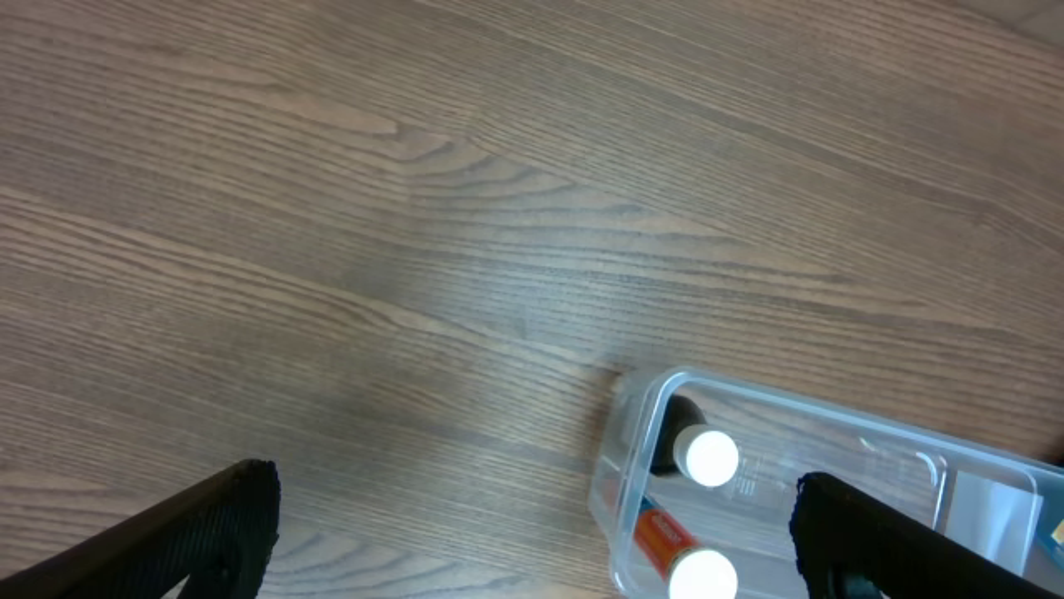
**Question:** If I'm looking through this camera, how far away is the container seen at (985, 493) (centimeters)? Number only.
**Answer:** 40.5

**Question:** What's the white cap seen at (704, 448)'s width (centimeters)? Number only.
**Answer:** 3.5

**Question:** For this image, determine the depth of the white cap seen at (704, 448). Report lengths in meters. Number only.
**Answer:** 0.286

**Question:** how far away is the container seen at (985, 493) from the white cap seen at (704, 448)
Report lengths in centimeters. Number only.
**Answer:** 28.7

